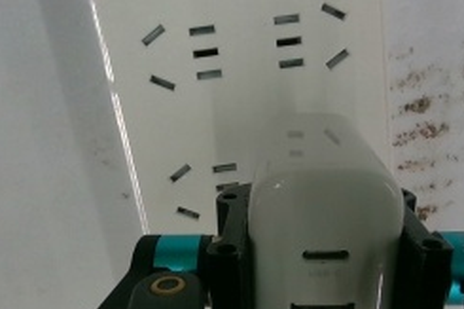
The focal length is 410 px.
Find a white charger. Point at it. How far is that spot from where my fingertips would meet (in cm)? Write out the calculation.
Where the fingertips would meet: pixel (301, 216), depth ≈ 11.2 cm
White charger: pixel (326, 201), depth ≈ 8.0 cm
Ahead = object depth - fingertip depth = 8.0 - 11.2 = -3.2 cm
Right of the fingertips ≈ 0.3 cm
Down from the fingertips ≈ -0.5 cm
Total distance = sqrt(ahead^2 + right^2 + down^2) = sqrt((-3.2)^2 + 0.3^2 + (-0.5)^2) = 3.3 cm
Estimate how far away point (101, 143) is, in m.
0.155
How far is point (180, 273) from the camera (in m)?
0.074
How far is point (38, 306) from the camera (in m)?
0.172
